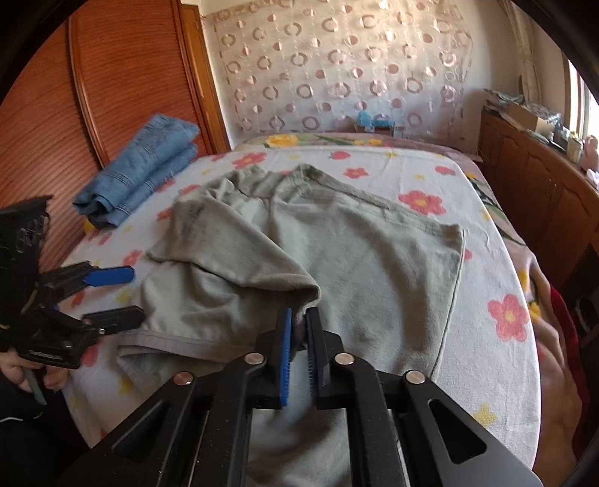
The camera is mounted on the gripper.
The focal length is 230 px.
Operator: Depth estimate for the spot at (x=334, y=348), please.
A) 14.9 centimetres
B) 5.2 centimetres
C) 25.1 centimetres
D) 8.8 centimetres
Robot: D
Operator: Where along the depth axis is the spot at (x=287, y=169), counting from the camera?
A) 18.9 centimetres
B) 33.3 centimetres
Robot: B
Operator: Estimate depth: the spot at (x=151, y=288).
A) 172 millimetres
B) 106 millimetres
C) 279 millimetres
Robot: A
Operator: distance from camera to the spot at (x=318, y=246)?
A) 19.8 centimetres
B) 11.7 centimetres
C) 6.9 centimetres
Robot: A
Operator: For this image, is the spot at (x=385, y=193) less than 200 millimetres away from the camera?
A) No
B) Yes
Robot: A
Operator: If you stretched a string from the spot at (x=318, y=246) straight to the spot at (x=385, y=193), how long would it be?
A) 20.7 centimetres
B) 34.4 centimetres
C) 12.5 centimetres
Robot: C
